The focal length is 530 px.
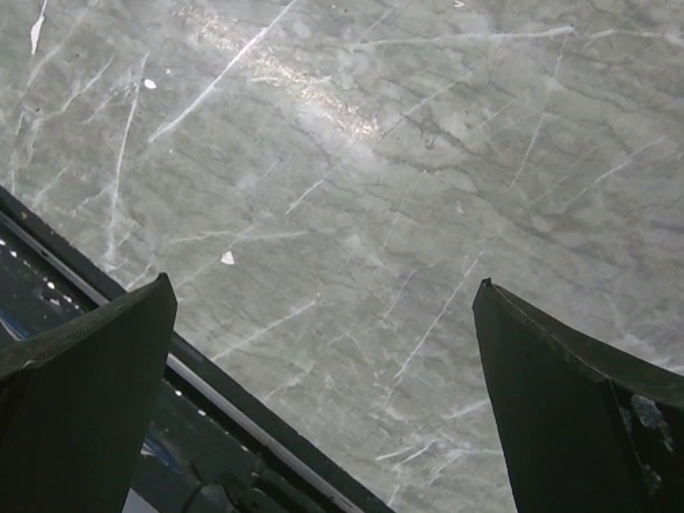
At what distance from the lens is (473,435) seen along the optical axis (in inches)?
11.25

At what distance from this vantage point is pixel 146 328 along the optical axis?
0.437 ft

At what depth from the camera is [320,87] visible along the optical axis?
0.253 metres

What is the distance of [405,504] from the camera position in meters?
0.320

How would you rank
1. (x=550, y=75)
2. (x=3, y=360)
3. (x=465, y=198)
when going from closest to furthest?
(x=3, y=360), (x=550, y=75), (x=465, y=198)

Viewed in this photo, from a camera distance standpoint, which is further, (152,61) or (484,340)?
(152,61)

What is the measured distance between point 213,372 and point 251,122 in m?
0.166

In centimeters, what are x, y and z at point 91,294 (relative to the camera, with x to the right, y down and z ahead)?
(-17.5, 2.6, 37.2)

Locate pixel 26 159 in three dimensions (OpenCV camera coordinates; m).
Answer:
(-0.210, -0.065, 0.347)

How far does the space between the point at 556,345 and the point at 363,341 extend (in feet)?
0.649

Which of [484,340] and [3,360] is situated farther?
[484,340]

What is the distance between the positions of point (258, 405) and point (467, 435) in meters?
0.132

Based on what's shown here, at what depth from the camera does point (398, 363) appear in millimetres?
289

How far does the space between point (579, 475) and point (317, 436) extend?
0.847 feet

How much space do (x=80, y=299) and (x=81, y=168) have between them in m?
0.099

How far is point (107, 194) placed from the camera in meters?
0.329

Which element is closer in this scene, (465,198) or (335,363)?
(465,198)

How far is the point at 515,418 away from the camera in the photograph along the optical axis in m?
0.118

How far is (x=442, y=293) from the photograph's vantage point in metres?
0.265

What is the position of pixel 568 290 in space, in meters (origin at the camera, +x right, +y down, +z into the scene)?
(0.102, 0.015, 0.241)

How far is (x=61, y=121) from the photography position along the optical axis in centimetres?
32.4

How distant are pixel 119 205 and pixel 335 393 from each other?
175 millimetres

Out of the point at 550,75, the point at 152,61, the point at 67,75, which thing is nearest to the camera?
the point at 550,75
